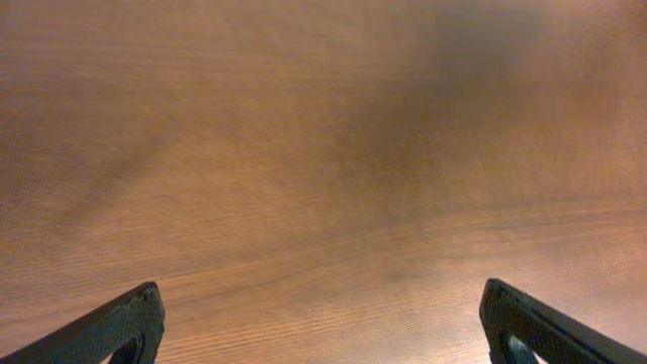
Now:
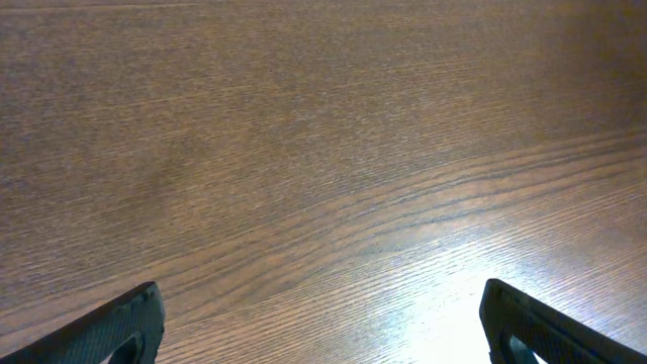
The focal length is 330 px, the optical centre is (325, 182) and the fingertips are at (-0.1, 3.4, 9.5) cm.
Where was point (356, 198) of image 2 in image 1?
[389, 232]
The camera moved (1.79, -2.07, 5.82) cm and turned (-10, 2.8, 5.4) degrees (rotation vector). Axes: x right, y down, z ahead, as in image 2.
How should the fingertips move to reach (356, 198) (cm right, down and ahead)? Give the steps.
Same point in image 1: (389, 232)
Lens distortion: small
Without the rotation = (389, 232) rotated by (10, -2.8, -5.4) degrees = (374, 169)
Shift in y = 169 − 198 = -29 px
Pixels from centre = 169 − 182 = -13 px
Depth = (focal length × move down − pixels from centre × move ahead) / shift = (330 × (-2.07) − (-13) × 5.82) / (-29) = (-683.1 − (-75.66)) / (-29) = -607.44 / (-29) = 20.9 cm
Right of the camera = (x − centre x) × depth / focal length = (356 − 325) × 20.9 / 330 = 2.0 cm
Down from the camera = (y − centre y) × depth / focal length = (198 − 182) × 20.9 / 330 = 1.0 cm
From the fingertips = (right, down, depth) − fingertips = (2.0, 1.0, 20.9) − (-0.1, 3.4, 9.5) = (2.1, -2.4, 11.4) cm
Would the fingertips close on that exact spot? no
